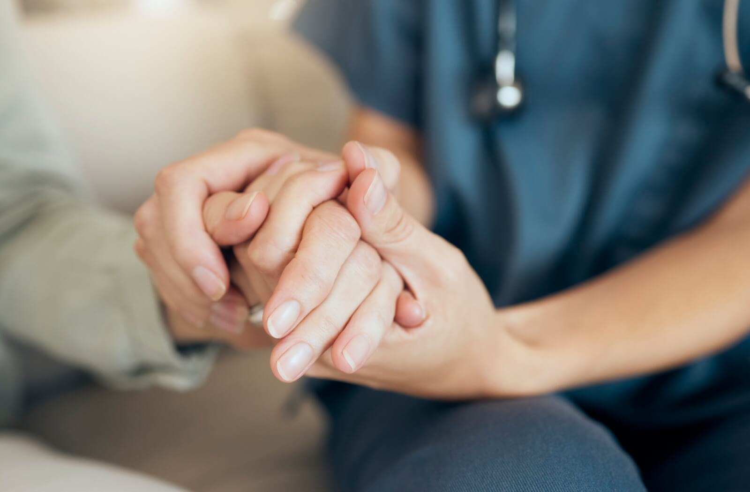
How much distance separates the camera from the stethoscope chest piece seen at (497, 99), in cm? Estimated at 51cm.
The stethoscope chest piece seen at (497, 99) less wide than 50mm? yes
